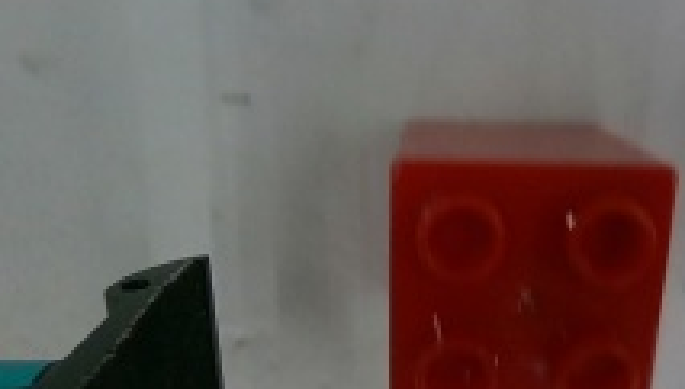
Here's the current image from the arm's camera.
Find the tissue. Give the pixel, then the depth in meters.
I can't spot any tissue.
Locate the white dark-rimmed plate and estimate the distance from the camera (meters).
This photo doesn't show any white dark-rimmed plate.
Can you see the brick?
Yes
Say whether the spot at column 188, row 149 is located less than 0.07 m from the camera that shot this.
No
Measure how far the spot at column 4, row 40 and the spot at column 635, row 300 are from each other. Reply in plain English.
From the spot at column 4, row 40 to the spot at column 635, row 300 it is 0.103 m.
